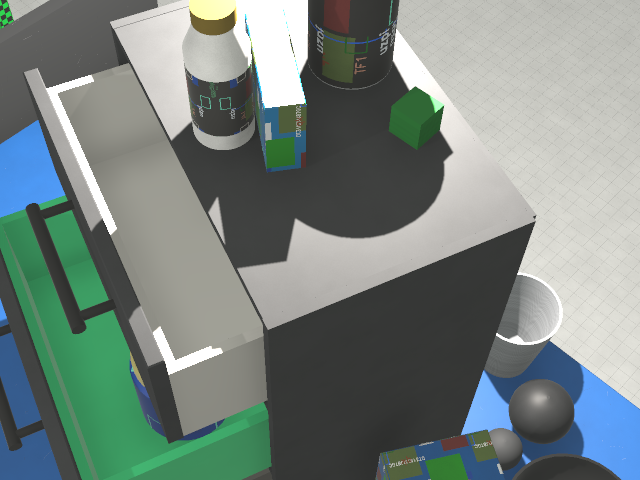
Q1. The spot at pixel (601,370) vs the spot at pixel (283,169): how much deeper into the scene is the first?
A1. 53.4 in

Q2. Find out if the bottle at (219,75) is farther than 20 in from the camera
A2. yes

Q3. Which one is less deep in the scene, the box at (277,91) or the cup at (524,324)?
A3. the box

